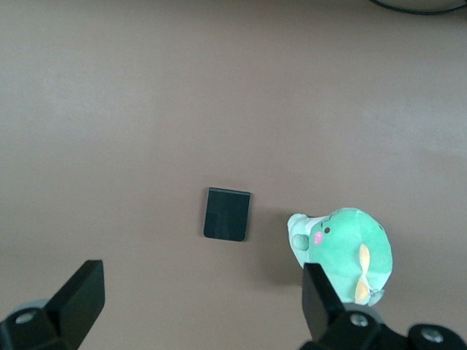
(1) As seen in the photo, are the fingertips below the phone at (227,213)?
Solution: Yes
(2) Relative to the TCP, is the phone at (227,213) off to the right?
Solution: Yes
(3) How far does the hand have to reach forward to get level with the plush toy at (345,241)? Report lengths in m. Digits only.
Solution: 0.240
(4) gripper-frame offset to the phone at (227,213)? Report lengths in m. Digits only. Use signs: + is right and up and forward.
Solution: 0.013, -0.101, 0.407
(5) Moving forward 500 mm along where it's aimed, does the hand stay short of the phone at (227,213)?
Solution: No
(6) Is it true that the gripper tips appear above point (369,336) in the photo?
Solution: Yes
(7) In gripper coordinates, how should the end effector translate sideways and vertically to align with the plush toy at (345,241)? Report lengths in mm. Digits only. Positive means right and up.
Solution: 157, -85
